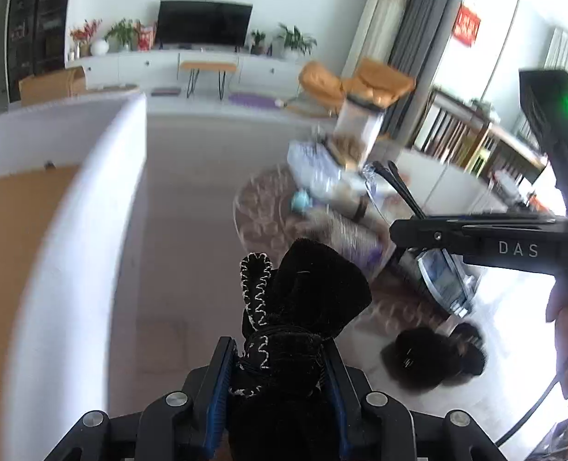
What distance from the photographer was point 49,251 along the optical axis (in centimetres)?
11.5

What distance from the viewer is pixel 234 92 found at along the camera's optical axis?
8.229 feet

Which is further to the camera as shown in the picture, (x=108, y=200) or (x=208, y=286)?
(x=208, y=286)

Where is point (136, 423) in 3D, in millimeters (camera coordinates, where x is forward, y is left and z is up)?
(62, 44, -56)

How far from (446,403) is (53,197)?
495 mm

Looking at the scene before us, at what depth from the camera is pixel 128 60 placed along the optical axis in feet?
6.830

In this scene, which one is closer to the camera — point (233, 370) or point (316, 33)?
point (233, 370)

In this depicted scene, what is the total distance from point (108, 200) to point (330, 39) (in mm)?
3128

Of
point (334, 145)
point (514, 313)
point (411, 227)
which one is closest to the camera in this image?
point (411, 227)

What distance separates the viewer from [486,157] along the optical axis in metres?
1.987

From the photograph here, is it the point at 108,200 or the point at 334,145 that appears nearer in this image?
the point at 108,200

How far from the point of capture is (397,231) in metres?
0.191

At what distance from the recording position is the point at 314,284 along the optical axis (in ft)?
0.396

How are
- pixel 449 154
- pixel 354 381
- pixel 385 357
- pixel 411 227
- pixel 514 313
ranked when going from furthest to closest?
pixel 449 154, pixel 514 313, pixel 385 357, pixel 411 227, pixel 354 381

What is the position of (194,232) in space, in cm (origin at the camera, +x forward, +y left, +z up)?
(28.4, 9.2, 0.0)

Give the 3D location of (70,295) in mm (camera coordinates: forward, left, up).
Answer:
(125, 121, -32)

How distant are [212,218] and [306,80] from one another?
77.85 inches

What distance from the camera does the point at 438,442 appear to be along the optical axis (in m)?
0.055

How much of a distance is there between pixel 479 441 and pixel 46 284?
18.6 centimetres

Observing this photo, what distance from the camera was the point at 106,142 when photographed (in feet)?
0.657

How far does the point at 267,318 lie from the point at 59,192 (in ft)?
1.104

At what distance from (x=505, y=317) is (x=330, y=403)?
0.394 meters

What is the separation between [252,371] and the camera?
0.307 ft
